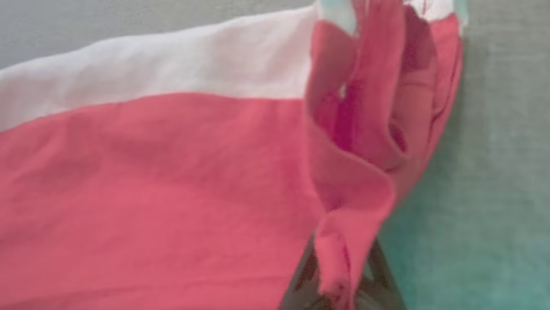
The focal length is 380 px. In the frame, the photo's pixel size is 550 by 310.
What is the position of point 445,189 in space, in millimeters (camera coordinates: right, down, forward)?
(50, 10, 105)

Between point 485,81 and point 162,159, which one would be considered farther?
point 162,159

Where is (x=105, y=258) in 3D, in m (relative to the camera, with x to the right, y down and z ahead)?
(-0.055, 0.034, 0.130)

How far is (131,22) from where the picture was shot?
245mm

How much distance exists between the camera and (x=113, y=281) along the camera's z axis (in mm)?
122

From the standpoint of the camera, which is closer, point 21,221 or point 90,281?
point 90,281

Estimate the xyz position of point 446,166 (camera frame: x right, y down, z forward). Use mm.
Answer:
(52, 3, 109)

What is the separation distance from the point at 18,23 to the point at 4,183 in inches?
8.48

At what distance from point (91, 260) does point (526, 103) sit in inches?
5.87

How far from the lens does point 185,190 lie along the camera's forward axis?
135mm

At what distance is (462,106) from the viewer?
118mm

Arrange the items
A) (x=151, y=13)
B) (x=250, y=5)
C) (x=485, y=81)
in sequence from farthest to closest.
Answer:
(x=151, y=13)
(x=250, y=5)
(x=485, y=81)

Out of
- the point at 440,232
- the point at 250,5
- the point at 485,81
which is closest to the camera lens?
the point at 440,232

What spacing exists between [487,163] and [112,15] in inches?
9.58

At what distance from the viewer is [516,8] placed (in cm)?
13.4

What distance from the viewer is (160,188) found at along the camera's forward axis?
139 millimetres

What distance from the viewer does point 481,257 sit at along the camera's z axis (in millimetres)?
91

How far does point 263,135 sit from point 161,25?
0.425ft

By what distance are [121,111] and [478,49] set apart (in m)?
0.132

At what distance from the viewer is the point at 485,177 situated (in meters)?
0.102

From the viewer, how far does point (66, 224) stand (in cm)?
14.5
